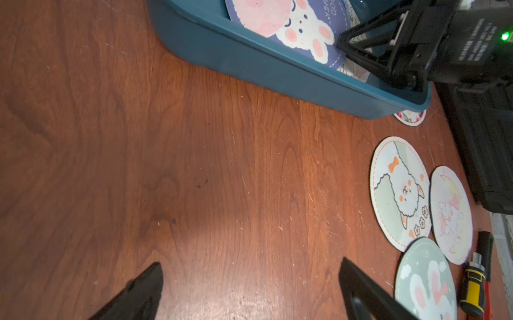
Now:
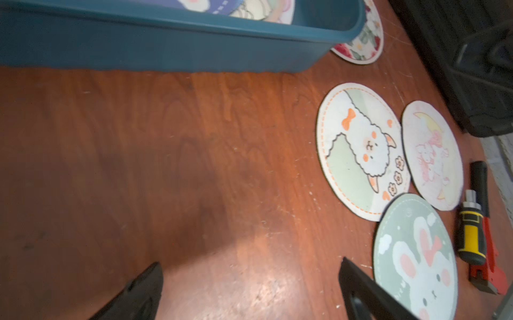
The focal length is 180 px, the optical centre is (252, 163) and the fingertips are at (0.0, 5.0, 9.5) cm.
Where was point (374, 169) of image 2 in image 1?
[405, 210]
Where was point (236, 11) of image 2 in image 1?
[338, 67]
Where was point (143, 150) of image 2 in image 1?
[266, 145]
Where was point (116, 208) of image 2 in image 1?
[246, 179]
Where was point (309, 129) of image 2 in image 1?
[366, 163]
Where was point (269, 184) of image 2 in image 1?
[334, 195]
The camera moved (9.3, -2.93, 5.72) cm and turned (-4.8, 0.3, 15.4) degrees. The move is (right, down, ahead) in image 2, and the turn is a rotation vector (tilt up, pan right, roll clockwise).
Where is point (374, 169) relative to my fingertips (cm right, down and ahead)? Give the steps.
In image 1: (405, 210)
Lens distortion: small
With the camera's turn undone = (405, 210) rotated by (4.8, -0.3, -15.4) degrees = (407, 153)
Parallax in x = 407 - 374 = 33 px
Pixels from centre = 407 - 252 = 155 px
Depth = (focal length · move right - pixels from centre · move ahead) / parallax = (180 · 9.3 - 155 · 5.72) / 33 = (1674 - 886.6) / 33 = 787.4 / 33 = 23.9 cm
Right of the camera = (x - centre x) · depth / focal length = (374 - 252) · 23.9 / 180 = 16.2 cm
Down from the camera = (y - centre y) · depth / focal length = (169 - 163) · 23.9 / 180 = 0.8 cm
Offset = (right, down, depth) - fingertips = (16.2, 0.8, 23.9) - (0.0, 5.0, 9.5) = (16.2, -4.2, 14.4) cm
Between the fingers? no
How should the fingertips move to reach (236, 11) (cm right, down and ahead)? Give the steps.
In image 1: (338, 67)
Lens distortion: small
With the camera's turn undone = (338, 67) rotated by (4.8, -0.3, -15.4) degrees = (309, 26)
Parallax in x = 309 - 236 = 73 px
Pixels from centre = 309 - 252 = 57 px
Depth = (focal length · move right - pixels from centre · move ahead) / parallax = (180 · 9.3 - 57 · 5.72) / 73 = (1674 - 326.04) / 73 = 1347.96 / 73 = 18.5 cm
Right of the camera ≈ -1.7 cm
Down from the camera ≈ -14.7 cm
Offset = (right, down, depth) - fingertips = (-1.7, -14.7, 18.5) - (0.0, 5.0, 9.5) = (-1.7, -19.7, 9.0) cm
Between the fingers? no
